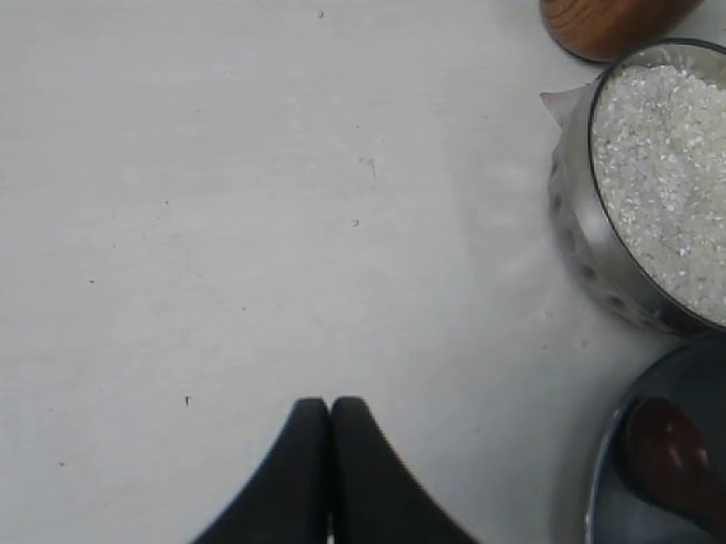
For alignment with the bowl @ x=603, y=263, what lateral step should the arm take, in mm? Right by 118 millimetres
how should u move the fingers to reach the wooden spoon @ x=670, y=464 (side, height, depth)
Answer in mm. Right by 154 millimetres / down by 105 millimetres / forward by 136 millimetres
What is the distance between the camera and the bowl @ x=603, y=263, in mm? 268 millimetres
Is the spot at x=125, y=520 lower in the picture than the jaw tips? Yes
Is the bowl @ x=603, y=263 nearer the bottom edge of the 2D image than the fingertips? No
